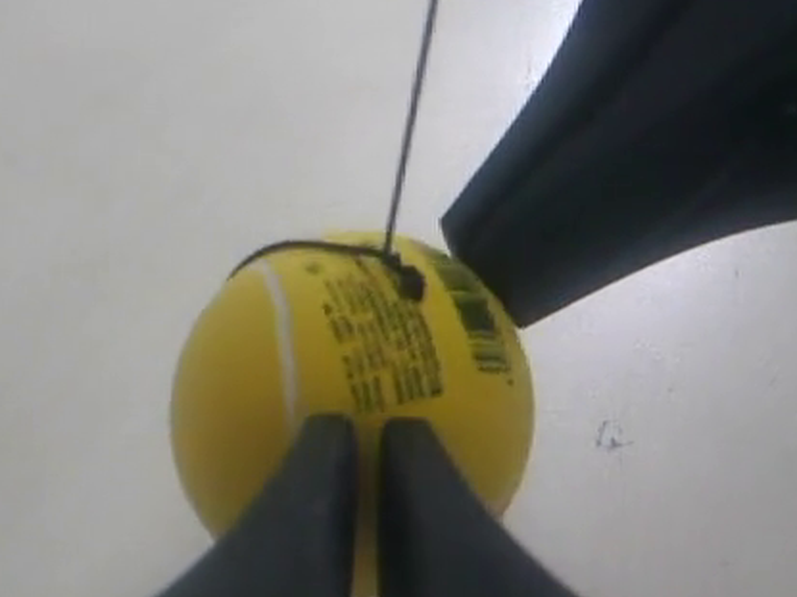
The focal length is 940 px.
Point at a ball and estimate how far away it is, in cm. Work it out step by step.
Pixel: (312, 333)
Endpoints: (192, 332), (518, 478)
Apparent span = √((518 - 192)² + (478 - 332)²) = 357 px
True span ≈ 5.1 cm
Depth = focal length · true span / apparent span = 940 · 5.1 / 357 = 13.4 cm
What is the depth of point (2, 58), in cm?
40.8
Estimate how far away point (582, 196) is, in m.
0.143
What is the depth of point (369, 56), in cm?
45.4
